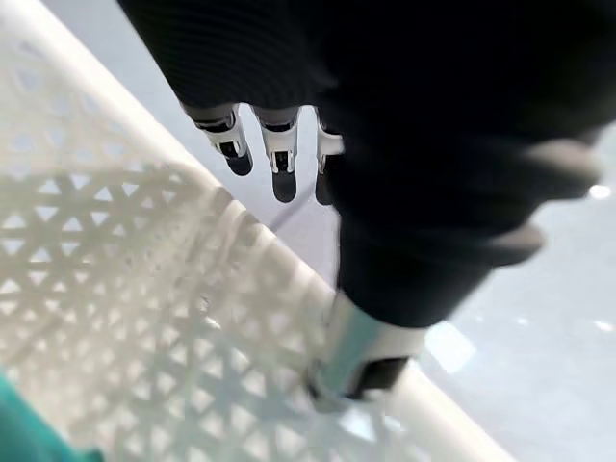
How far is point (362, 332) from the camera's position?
0.082 meters

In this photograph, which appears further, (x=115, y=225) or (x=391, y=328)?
(x=115, y=225)

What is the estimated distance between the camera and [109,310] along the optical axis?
0.139 meters

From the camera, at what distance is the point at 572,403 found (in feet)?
1.126

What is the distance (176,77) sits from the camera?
0.228 ft

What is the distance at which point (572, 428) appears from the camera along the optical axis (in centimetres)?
34.0

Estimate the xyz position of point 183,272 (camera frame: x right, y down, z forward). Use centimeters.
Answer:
(-6.1, 1.1, 13.9)

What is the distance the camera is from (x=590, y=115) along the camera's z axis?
4.6cm

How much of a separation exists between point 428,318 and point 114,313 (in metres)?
0.137

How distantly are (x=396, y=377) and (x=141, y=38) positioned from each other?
11.6 centimetres

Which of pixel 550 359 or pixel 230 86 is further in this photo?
pixel 550 359

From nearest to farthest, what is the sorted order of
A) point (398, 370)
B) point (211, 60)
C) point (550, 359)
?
point (211, 60) → point (398, 370) → point (550, 359)

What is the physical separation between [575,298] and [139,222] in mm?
456

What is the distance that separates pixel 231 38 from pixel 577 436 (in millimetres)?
491

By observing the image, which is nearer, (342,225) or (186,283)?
(342,225)

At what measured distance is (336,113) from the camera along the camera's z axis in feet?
0.181

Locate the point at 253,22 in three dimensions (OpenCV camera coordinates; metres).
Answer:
(-0.010, -0.039, 0.051)

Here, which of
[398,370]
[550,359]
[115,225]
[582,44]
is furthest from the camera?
[550,359]

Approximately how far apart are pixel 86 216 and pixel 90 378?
7.2cm

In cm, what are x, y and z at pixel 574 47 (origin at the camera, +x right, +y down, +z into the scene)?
(3.3, -2.5, 3.7)

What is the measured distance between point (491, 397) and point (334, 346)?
35.1cm

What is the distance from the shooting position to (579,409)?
1.122ft

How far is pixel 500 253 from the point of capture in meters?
0.064
